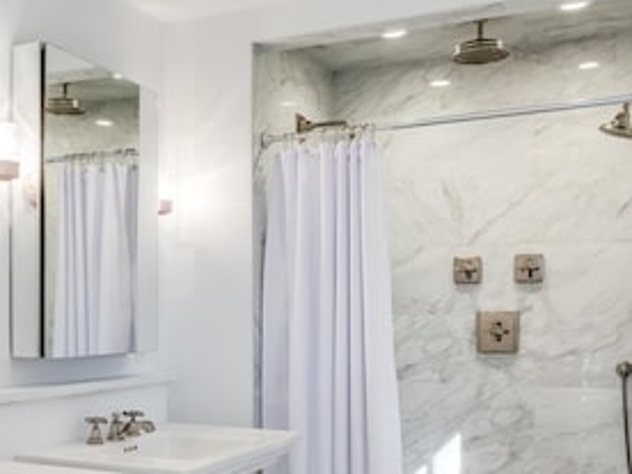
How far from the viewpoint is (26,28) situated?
264 centimetres

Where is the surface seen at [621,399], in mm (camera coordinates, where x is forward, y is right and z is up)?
(3550, 1286, -696)

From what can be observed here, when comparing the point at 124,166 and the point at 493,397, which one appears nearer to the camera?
the point at 124,166

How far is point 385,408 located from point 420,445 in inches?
36.0

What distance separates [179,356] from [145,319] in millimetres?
330

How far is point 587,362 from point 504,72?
134 centimetres

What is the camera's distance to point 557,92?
3.78 m

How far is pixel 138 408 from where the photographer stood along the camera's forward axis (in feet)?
9.73

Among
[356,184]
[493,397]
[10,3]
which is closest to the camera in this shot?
[10,3]

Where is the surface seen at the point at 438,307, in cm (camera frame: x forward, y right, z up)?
(389, 56, -34)

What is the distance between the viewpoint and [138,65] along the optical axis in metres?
3.24

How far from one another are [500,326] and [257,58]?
62.6 inches

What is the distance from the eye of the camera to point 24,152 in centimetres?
254

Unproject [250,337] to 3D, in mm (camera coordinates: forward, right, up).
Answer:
(3198, -259, -398)

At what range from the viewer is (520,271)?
3.75m

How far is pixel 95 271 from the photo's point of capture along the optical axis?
9.15 feet

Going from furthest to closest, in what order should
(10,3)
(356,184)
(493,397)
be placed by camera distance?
(493,397) > (356,184) > (10,3)

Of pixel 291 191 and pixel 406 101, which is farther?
pixel 406 101

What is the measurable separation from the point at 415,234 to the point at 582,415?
3.60ft

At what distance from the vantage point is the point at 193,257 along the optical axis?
3329 mm

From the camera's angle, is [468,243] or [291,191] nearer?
[291,191]

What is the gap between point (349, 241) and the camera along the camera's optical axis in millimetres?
3130

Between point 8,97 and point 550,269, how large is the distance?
93.7 inches
